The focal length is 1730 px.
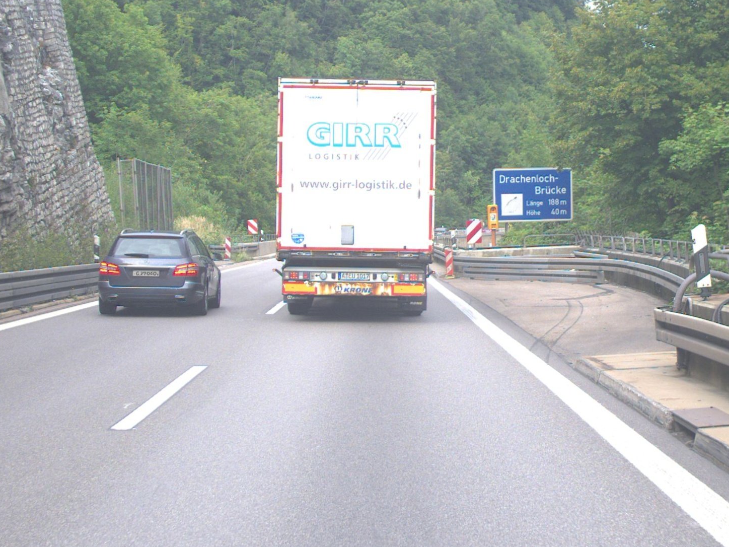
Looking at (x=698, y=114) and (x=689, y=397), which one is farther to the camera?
(x=698, y=114)

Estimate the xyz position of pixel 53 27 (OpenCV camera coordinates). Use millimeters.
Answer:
(-8750, -6860, 48558)

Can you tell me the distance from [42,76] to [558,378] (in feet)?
89.3

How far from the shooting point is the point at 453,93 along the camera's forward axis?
26.6m

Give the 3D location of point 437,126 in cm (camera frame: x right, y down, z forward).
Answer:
(114, -229, 2690)

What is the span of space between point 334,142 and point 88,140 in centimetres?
2268

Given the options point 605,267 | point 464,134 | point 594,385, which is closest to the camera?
point 594,385

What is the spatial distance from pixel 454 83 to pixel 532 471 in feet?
54.0

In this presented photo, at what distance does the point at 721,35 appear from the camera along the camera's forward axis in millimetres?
55248

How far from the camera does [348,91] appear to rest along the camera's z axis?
1059 inches

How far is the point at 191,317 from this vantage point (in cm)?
2828

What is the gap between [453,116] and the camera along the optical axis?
26517mm

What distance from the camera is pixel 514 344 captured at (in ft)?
74.8

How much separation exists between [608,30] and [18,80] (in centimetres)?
2535

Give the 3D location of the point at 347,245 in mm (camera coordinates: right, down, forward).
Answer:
(-272, -447, 27186)

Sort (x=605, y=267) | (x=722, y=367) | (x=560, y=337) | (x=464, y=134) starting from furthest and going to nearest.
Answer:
(x=605, y=267), (x=464, y=134), (x=560, y=337), (x=722, y=367)

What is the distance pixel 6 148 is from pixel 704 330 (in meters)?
22.9

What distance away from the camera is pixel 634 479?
1061cm

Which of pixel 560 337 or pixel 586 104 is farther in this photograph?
pixel 586 104

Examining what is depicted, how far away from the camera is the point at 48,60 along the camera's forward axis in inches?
1740

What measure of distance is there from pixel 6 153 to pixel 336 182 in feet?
35.2

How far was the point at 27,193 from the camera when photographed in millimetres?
36094

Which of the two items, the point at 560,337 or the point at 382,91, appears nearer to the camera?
the point at 560,337
